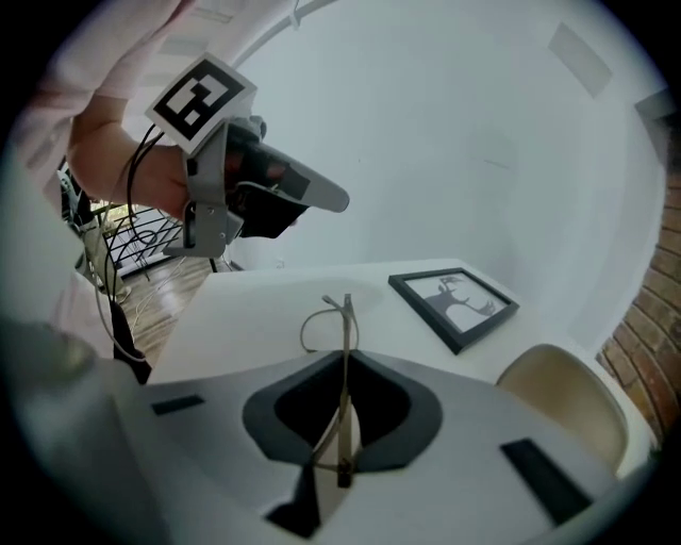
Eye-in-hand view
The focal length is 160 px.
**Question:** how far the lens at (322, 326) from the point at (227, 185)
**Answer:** Around 6.5 in, point to point.

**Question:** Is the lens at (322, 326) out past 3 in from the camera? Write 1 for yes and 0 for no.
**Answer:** 1

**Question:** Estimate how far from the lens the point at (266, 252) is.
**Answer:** Depth: 45.4 in.

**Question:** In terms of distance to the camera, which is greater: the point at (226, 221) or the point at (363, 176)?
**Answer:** The point at (363, 176) is deeper.

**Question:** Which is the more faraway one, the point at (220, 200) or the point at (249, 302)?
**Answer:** It would be the point at (249, 302).

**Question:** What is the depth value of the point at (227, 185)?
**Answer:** Somewhere near 4.3 in.

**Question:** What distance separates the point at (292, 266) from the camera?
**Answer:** Roughly 40.1 in.

